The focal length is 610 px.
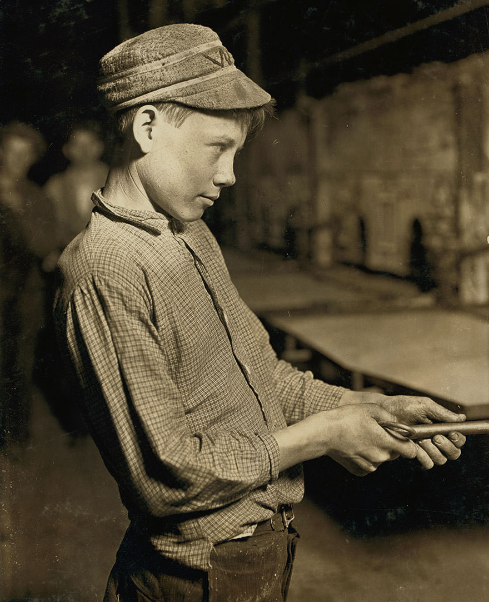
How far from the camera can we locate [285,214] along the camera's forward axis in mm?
1941

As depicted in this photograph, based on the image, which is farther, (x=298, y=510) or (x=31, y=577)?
(x=298, y=510)

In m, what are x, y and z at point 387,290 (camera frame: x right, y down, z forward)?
(0.48, -0.04, 2.03)

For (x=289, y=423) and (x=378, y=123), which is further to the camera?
(x=378, y=123)

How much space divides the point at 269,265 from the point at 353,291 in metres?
0.34

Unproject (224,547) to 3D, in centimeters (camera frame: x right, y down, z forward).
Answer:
(-3, 41, 101)

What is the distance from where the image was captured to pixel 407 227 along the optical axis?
1.94 meters

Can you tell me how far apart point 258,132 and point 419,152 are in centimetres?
96

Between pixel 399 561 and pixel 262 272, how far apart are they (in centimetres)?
101

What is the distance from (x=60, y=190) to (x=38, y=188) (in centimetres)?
6

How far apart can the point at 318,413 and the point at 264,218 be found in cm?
98

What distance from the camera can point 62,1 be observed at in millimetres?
1500

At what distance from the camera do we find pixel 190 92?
0.92 m

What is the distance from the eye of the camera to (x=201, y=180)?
0.97 meters

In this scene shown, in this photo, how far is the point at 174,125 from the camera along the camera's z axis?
94 cm

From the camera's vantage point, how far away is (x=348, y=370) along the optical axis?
2062 millimetres

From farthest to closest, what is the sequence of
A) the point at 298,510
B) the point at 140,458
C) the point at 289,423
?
the point at 298,510 > the point at 289,423 > the point at 140,458

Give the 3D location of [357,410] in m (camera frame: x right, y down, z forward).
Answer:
(0.19, 0.18, 1.03)

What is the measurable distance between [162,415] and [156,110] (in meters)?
0.45

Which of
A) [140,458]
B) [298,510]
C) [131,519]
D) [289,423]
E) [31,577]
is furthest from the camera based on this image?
[298,510]

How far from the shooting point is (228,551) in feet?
3.32

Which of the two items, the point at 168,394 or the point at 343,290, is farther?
the point at 343,290

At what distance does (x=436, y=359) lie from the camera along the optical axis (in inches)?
75.1
